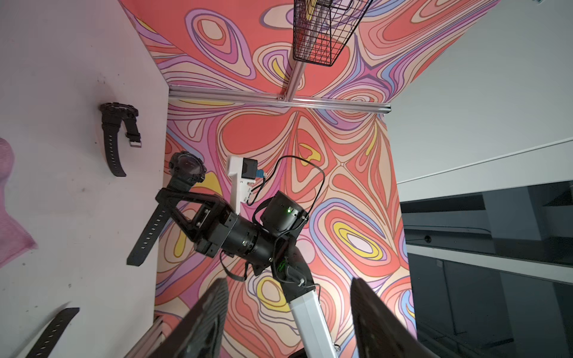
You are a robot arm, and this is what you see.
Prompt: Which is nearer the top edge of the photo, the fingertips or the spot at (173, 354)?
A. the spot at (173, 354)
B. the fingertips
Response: B.

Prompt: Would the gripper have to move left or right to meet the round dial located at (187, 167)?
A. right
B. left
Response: B.

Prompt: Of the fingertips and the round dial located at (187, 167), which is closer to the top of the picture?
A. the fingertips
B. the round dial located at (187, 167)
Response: B.

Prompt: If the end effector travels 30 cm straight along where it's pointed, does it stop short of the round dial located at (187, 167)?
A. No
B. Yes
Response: A.

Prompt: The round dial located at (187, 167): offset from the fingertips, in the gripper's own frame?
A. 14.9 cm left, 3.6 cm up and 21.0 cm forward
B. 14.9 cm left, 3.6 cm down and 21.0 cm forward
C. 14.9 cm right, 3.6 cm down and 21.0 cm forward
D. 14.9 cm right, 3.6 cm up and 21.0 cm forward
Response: B.

